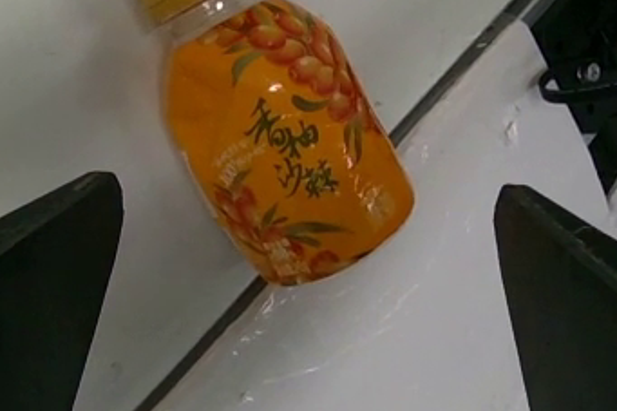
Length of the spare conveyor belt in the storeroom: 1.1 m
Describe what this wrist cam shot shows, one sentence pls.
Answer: An orange bottle with a berry-print label and Chinese writing lies on a white surface crossed by a dark seam, with two black gripper fingers at the sides.
please estimate depth for the orange bottle at (279, 127)
Answer: 21.5 centimetres
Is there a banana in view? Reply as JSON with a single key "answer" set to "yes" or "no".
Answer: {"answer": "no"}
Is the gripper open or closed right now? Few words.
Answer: Open
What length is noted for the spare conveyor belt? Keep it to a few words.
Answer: 1.1 m
My fingers vs the orange bottle at (279, 127): how far apart, left to right?
Answer: left 1.0 centimetres
